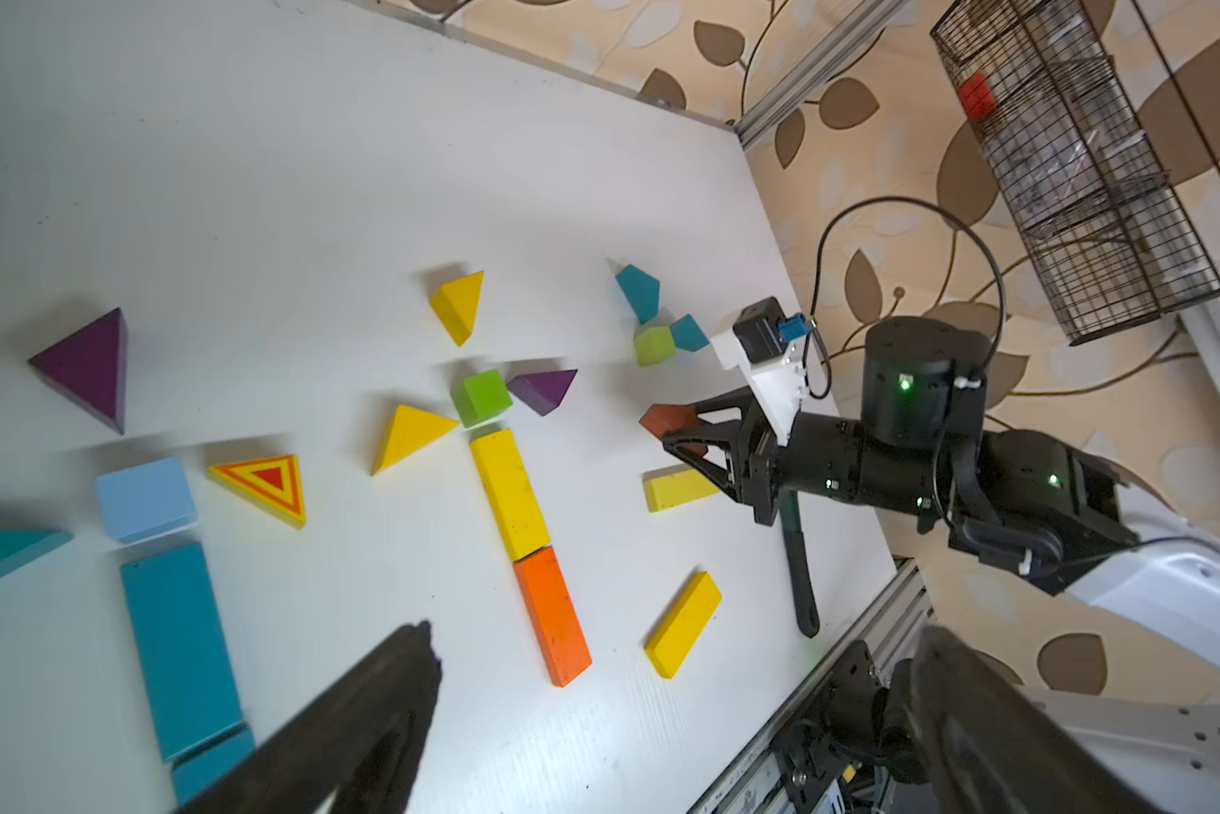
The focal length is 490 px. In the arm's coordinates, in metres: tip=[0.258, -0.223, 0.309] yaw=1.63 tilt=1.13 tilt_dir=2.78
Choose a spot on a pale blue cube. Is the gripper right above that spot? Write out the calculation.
Pale blue cube: pixel (143, 496)
Spot straight below the gripper: (355, 658)
Error right in the picture ≈ -0.114 m
Error up in the picture ≈ 0.065 m
Picture right, in the arm's axes = (cos(yaw), sin(yaw)) = (cos(1.63), sin(1.63)) = (-0.059, 0.998)
Picture up, in the arm's axes = (-sin(yaw), cos(yaw)) = (-0.998, -0.059)
Move = error right × picture right + error up × picture up = -0.114 × (-0.059, 0.998) + 0.065 × (-0.998, -0.059) = (-0.058, -0.118) m
New position = tip + move = (0.258, -0.223) + (-0.058, -0.118) = (0.200, -0.341) m
Distance to move = √((-0.058)² + (-0.118)²) = 0.131 m
Lined up (within 0.02 m)? 0.131 ≥ 0.02, so no
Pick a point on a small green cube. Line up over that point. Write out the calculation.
Small green cube: pixel (483, 398)
Spot straight below the gripper: (355, 658)
Error right in the picture ≈ 0.035 m
Error up in the picture ≈ 0.160 m
Picture right, in the arm's axes = (cos(yaw), sin(yaw)) = (cos(1.63), sin(1.63)) = (-0.059, 0.998)
Picture up, in the arm's axes = (-sin(yaw), cos(yaw)) = (-0.998, -0.059)
Move = error right × picture right + error up × picture up = 0.035 × (-0.059, 0.998) + 0.160 × (-0.998, -0.059) = (-0.162, 0.025) m
New position = tip + move = (0.258, -0.223) + (-0.162, 0.025) = (0.096, -0.198) m
Distance to move = √((-0.162)² + 0.025²) = 0.164 m
Lined up to begin with (within 0.02 m)? 0.164 ≥ 0.02, so no
